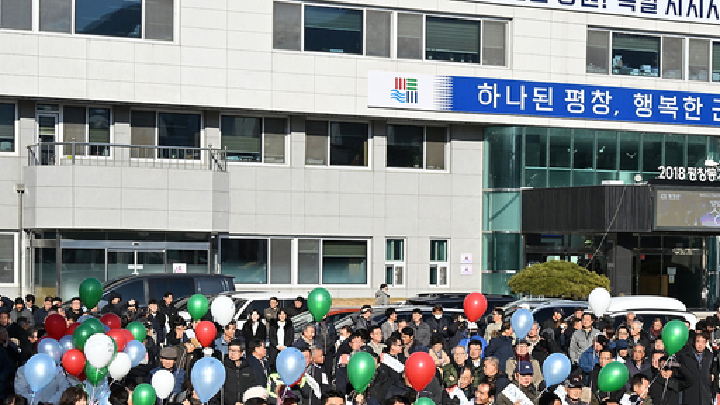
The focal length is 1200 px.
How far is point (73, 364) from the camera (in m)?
13.359
